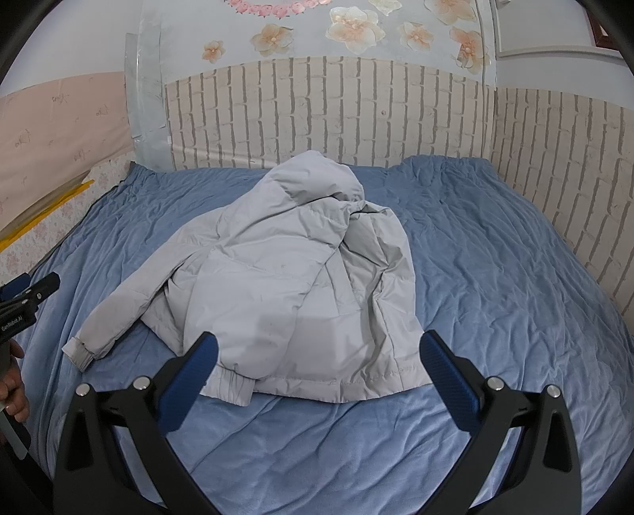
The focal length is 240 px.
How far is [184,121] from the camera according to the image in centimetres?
105.4

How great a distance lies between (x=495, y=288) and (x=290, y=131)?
1100mm

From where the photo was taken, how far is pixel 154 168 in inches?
46.51

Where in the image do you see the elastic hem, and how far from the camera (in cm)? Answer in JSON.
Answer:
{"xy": [315, 385], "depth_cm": 27.1}

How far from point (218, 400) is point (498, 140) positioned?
1.471m

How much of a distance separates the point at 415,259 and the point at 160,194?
3.542 feet

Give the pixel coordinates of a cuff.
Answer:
(79,353)

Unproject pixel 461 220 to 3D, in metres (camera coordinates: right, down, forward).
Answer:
(0.470, -0.135, 0.692)

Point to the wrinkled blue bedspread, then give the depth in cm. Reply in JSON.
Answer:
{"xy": [495, 277], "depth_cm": 47.3}

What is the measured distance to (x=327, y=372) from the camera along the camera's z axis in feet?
0.920

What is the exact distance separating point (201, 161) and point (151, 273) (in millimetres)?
1069

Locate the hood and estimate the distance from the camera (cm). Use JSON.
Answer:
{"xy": [313, 178], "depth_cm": 38.2}

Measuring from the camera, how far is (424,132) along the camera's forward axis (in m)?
1.012

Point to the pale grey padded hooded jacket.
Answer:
[277,285]

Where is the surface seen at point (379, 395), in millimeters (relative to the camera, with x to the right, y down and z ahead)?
(70, 152, 242)

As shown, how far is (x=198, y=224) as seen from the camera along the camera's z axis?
503mm

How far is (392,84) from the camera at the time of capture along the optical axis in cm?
89.9

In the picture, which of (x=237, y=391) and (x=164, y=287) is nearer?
(x=237, y=391)

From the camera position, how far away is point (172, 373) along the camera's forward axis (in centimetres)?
6.9

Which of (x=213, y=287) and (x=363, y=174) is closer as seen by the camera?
(x=213, y=287)

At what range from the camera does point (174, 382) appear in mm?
66

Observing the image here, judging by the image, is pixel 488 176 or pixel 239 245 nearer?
pixel 239 245

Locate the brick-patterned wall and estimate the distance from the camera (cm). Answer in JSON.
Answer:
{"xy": [317, 111], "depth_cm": 102.4}
